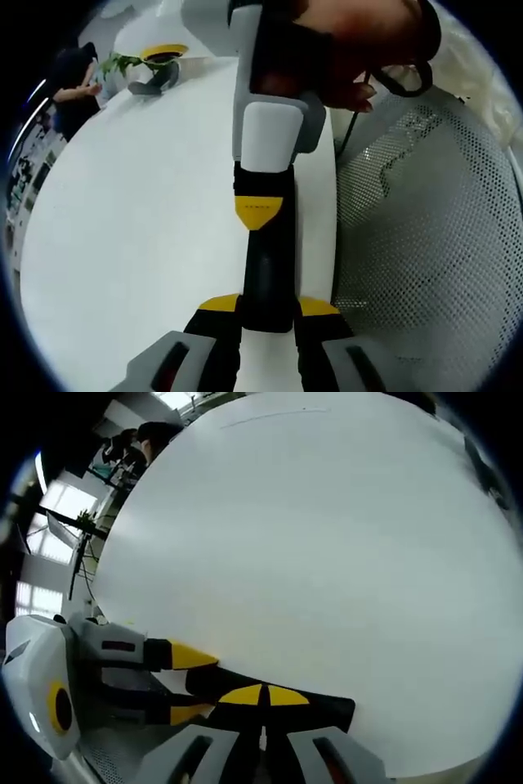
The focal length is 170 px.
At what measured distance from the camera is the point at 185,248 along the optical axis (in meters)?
0.143

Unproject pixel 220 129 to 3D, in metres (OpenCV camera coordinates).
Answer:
(-0.073, -0.118, 0.228)

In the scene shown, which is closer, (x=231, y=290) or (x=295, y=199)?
(x=231, y=290)

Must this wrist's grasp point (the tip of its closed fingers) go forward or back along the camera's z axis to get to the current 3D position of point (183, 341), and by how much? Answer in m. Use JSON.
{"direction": "back", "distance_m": 0.077}

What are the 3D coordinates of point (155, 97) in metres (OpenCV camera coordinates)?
(-0.327, -0.319, 0.333)

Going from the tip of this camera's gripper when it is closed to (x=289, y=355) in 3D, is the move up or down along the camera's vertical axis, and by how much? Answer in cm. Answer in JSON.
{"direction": "down", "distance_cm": 6.7}

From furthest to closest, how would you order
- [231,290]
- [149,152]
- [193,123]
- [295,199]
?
[193,123] → [149,152] → [295,199] → [231,290]

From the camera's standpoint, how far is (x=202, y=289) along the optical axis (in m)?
0.126

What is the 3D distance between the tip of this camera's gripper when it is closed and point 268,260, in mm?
12

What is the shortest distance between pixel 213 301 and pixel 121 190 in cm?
21.2

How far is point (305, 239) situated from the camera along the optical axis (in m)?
0.151

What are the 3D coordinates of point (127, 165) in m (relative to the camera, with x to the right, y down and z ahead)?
(-0.225, -0.070, 0.198)

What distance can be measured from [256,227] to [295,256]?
0.050 meters

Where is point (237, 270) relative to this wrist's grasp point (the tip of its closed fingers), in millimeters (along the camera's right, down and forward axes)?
(-24, 0, 13)

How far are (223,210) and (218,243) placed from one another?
0.111 ft

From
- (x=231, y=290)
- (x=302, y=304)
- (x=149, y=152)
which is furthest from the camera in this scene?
(x=149, y=152)

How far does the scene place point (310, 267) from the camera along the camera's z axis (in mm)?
139

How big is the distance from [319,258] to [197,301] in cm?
11.1

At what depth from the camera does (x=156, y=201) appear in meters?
0.166

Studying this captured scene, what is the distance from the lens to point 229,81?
0.344 meters

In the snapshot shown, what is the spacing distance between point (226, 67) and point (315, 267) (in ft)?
2.120

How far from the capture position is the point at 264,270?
12.5 cm

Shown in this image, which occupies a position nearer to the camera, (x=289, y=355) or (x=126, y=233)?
(x=289, y=355)

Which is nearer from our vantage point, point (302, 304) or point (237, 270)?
point (302, 304)

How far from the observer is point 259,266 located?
127 millimetres

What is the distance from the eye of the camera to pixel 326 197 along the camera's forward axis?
0.563 ft

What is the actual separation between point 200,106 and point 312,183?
0.264 metres
